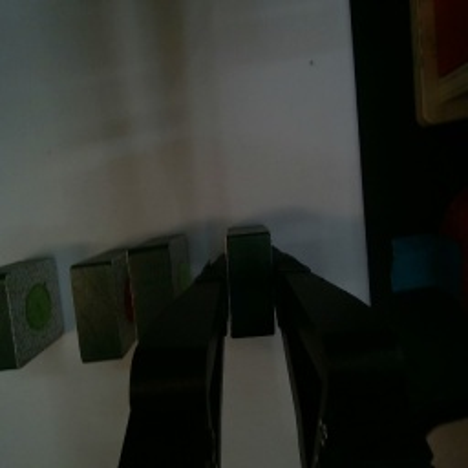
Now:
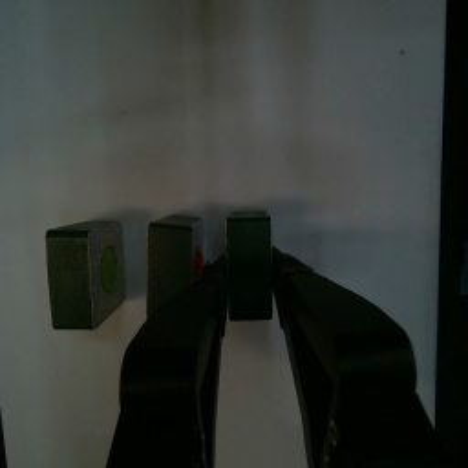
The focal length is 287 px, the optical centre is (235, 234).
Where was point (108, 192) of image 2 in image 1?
[40, 230]
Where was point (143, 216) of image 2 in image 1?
[75, 250]
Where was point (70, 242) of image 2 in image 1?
out of view
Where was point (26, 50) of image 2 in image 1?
out of view
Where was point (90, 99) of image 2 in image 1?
[15, 142]
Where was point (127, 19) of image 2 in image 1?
[45, 61]
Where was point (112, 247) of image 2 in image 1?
[43, 284]
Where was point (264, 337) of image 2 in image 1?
hidden
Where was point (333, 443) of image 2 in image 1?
on the gripper
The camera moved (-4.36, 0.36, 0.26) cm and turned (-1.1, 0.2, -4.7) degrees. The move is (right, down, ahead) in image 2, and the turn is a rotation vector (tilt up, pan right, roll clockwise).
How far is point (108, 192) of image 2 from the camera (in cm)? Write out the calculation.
Match in image 1: (40, 230)
Lens distortion: small, but non-square pixels can throw off triangulation
Depth by eye ≈ 17.0 cm
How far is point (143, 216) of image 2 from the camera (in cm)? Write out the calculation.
Match in image 1: (75, 250)
Lens distortion: small
With the camera's turn undone = (75, 250) rotated by (1.1, -0.2, 4.7) degrees = (73, 231)
Shift in x = 73 − 143 = -70 px
Pixels from centre = 73 − 235 = -162 px
Depth = (focal length × move right − pixels from centre × move ahead) / shift = (287 × (-4.36) − (-162) × 0.26) / (-70) = (-1251.32 − (-42.12)) / (-70) = -1209.2 / (-70) = 17.3 cm
